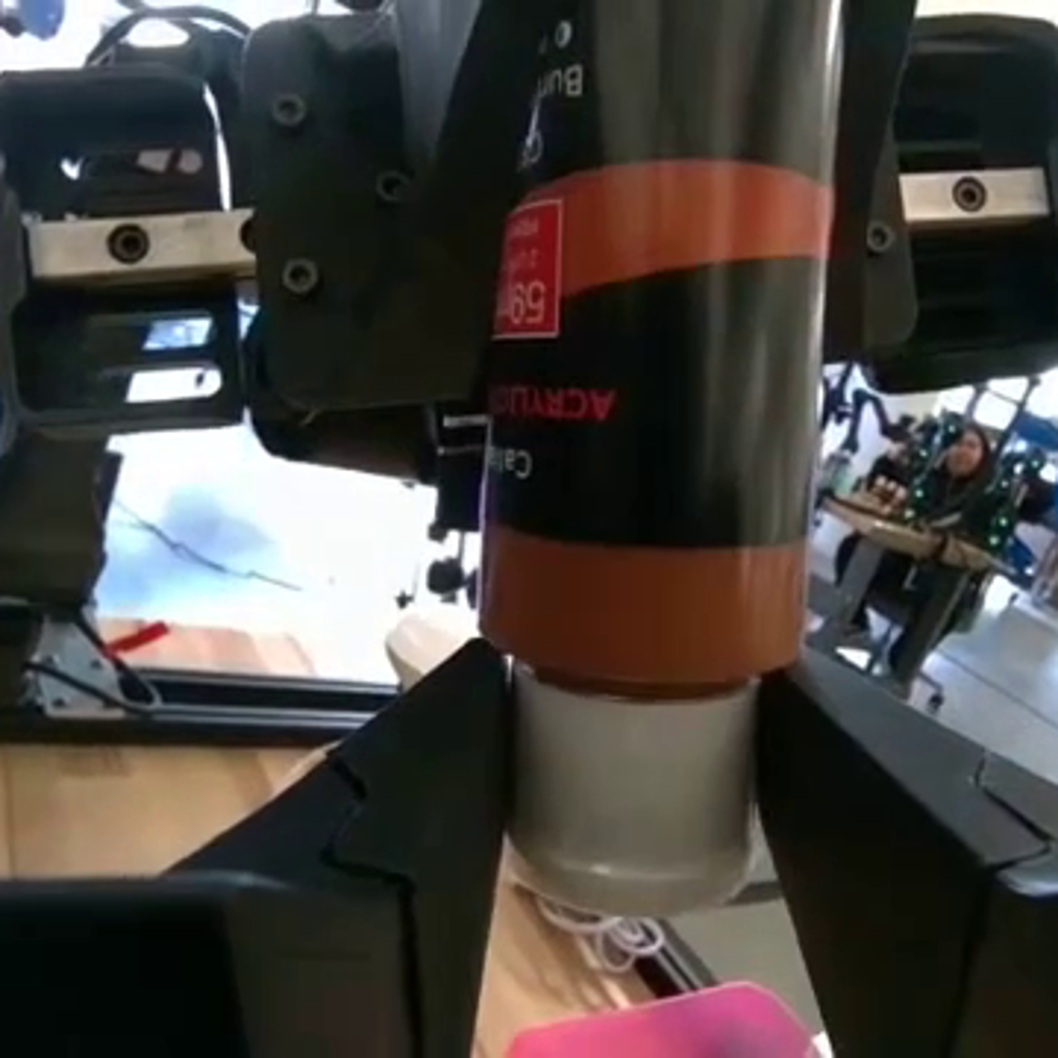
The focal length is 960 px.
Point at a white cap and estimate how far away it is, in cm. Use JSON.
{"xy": [630, 818], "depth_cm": 8.8}
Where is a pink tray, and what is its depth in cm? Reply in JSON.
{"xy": [742, 1015], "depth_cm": 53.1}
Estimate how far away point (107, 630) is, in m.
0.740
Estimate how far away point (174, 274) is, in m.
0.150
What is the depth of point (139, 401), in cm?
15.4
